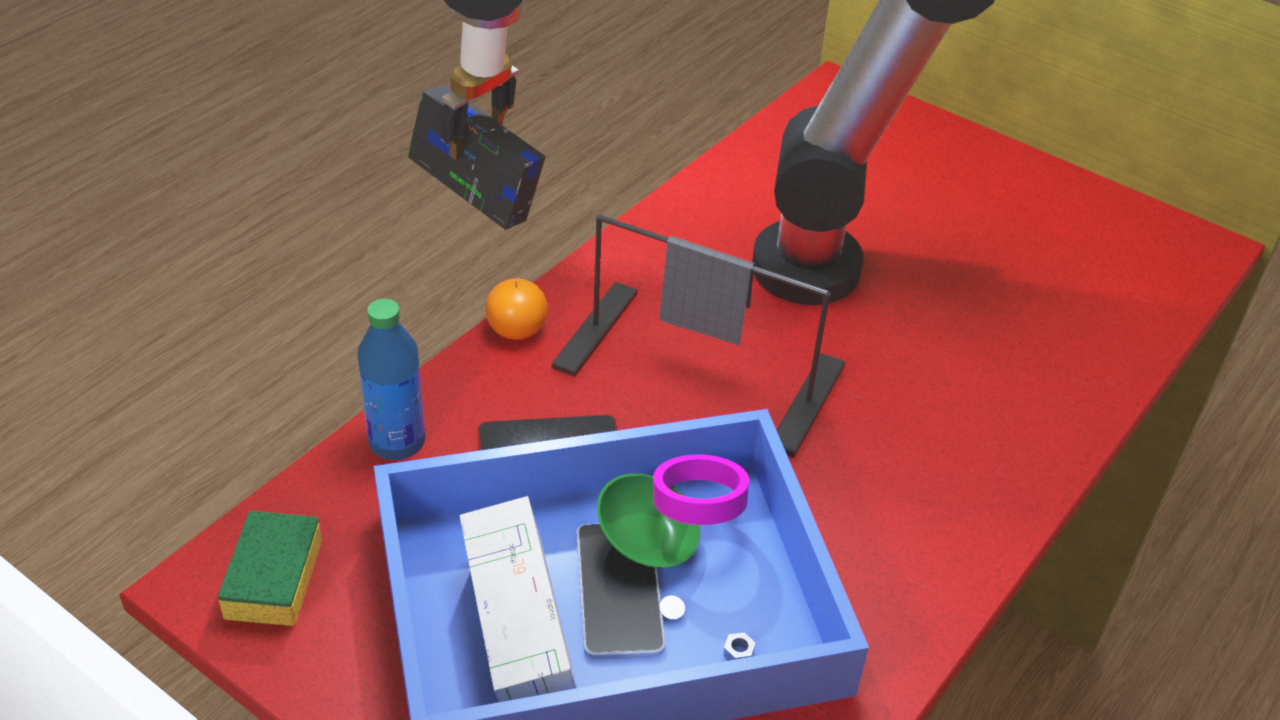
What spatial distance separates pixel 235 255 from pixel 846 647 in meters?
2.173

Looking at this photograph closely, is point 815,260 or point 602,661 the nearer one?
point 602,661

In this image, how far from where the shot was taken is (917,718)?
129.9 centimetres

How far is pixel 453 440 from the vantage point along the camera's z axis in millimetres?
1522

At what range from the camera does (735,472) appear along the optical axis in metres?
1.417

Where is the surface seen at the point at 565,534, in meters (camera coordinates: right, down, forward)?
(-0.074, 0.174, 1.432)

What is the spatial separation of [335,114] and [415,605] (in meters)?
2.358

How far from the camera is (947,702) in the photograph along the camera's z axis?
2.355 m

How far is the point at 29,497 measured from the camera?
8.475ft

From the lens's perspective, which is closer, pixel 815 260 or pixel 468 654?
pixel 468 654

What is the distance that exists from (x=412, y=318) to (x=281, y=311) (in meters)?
0.272

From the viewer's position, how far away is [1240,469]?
2.768m

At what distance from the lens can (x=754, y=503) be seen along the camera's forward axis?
1472 millimetres

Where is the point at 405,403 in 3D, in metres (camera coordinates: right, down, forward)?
(-0.237, 0.044, 1.448)

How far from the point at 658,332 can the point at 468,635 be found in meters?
0.469

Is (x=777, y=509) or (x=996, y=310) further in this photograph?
(x=996, y=310)

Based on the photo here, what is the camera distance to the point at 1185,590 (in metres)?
2.546
